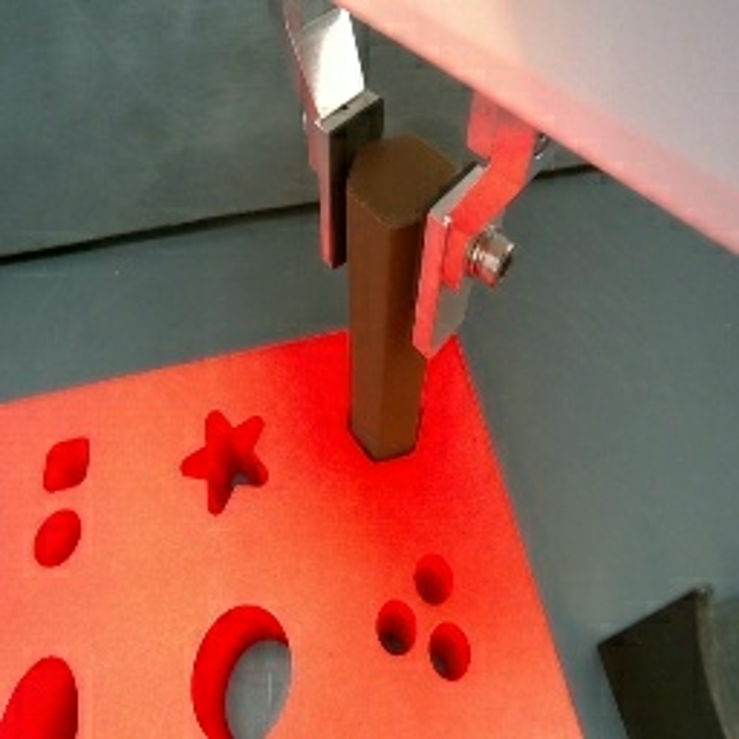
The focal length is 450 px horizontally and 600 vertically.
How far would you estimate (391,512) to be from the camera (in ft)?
0.61

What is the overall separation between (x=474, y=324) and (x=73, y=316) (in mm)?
262

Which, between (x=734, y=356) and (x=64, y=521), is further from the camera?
(x=734, y=356)

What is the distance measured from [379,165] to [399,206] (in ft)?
0.05

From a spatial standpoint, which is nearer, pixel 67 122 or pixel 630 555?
pixel 630 555

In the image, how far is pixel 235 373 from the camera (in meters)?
0.21

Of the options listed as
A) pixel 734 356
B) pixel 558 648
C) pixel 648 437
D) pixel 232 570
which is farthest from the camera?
pixel 734 356

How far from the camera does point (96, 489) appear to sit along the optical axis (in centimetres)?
18.9

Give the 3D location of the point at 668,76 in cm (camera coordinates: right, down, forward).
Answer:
(4.0, -2.9, 5.8)

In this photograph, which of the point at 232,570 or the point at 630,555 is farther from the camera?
the point at 630,555

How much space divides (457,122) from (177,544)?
0.938 ft

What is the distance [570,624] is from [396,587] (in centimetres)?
9.9

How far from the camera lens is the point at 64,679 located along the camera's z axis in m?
0.17

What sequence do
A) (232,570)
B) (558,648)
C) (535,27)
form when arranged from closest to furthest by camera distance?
(535,27) → (232,570) → (558,648)

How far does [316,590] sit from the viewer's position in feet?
0.56

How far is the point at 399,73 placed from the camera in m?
0.32

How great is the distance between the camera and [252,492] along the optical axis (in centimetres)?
19.0

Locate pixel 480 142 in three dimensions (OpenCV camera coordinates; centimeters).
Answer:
(2.7, -3.9, 10.1)

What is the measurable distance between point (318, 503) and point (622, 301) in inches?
9.36

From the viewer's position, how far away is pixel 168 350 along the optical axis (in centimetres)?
28.2

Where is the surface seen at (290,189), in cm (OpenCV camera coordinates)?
(-5.1, -10.0, 32.9)

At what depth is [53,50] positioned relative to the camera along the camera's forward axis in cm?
28.9

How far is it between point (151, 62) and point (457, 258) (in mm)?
284
